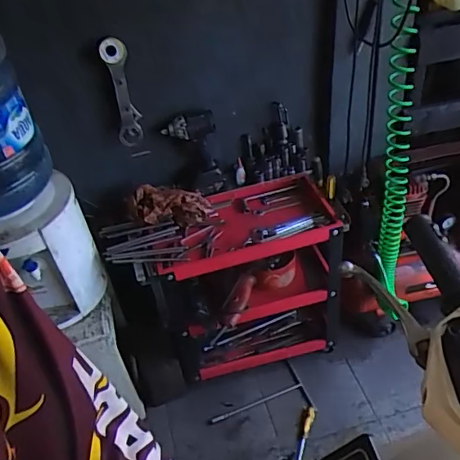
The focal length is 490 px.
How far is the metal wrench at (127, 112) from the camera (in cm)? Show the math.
Edge pixels: (109, 36), (135, 146)
Actual size parallel to the image plane ≈ 28.1 cm
Size in pixels = √((135 - 109)² + (146 - 36)²) = 113 px
Depth = focal length × actual size / size in pixels = 490 × 28.1 / 113 = 121.8 cm
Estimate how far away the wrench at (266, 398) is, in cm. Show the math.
Edge pixels: (207, 422), (315, 407)
Actual size parallel to the image plane ≈ 33.9 cm
Size in pixels = √((315 - 207)² + (422 - 407)²) = 109 px
Depth = focal length × actual size / size in pixels = 490 × 33.9 / 109 = 152.4 cm
